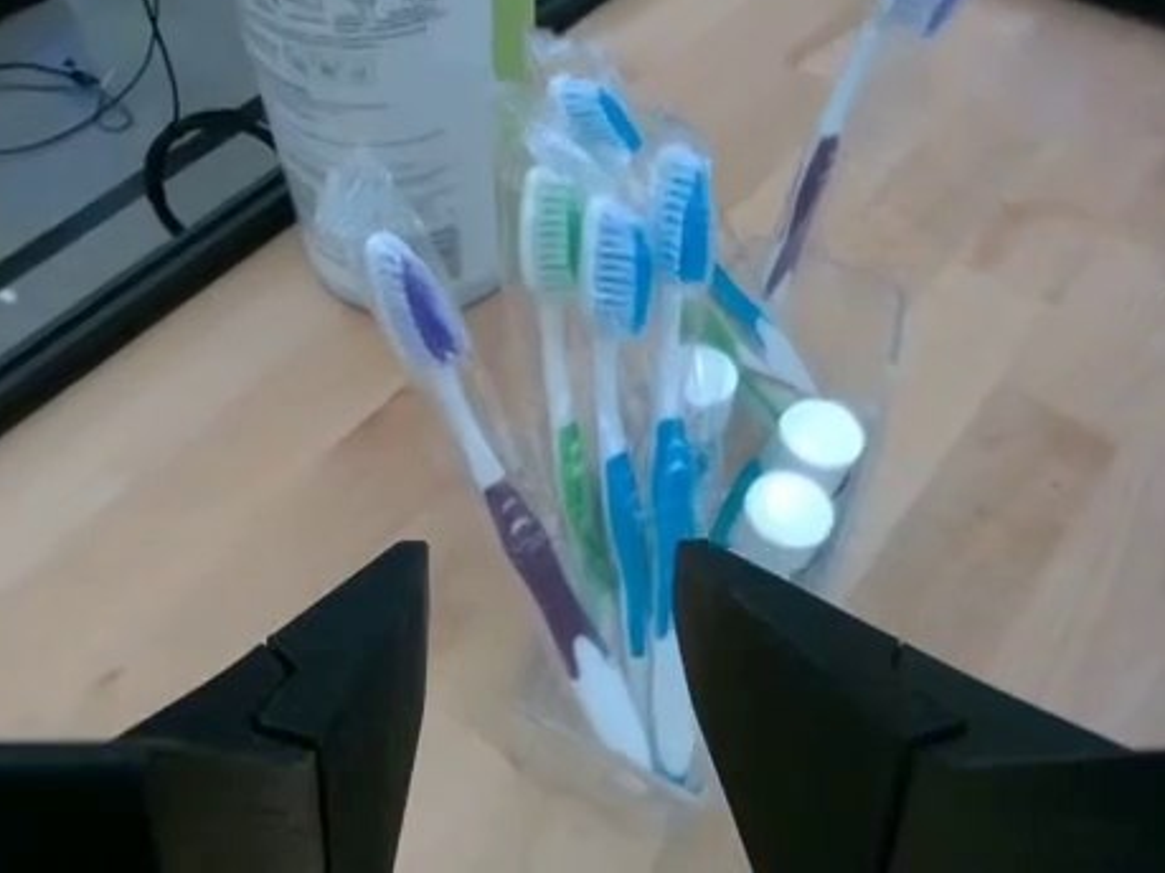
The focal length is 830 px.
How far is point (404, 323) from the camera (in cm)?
17.0
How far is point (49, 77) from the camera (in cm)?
189.2
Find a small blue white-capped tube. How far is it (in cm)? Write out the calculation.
Location: (788, 513)
Opposite edges: (745, 502), (822, 541)
Size in pixels = √((822 − 745)² + (541 − 502)²) = 86 px
True size ≈ 2.1 cm
Distance from the camera = focal length × true size / size in pixels = 830 × 2.1 / 86 = 20.3 cm
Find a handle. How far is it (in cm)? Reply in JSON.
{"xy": [625, 513], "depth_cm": 21.1}
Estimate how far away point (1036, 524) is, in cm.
30.4
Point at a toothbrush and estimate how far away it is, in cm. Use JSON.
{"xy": [422, 318], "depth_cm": 17.0}
